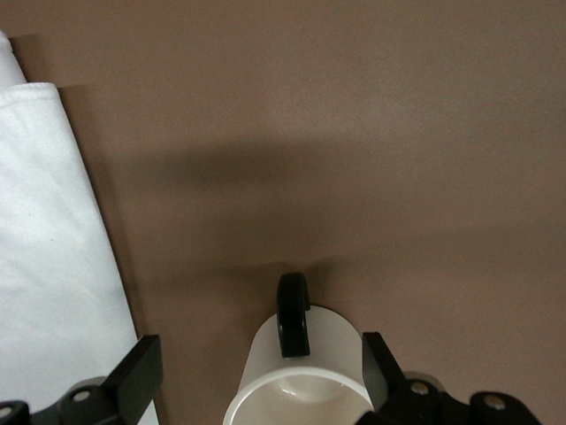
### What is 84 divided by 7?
It is 12.

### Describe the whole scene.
A white mug with a black handle sits on a plain brown surface, close to one of the black gripper's two fingers. A white cloth lies along the left side. Soft shadows fall across the otherwise empty surface.

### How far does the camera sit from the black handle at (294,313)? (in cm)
19 cm

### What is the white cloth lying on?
The white cloth is lying on a plain brown surface.

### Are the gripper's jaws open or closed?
The gripper's jaws are open, with a wide gap between them.

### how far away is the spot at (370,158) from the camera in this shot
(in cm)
24 cm

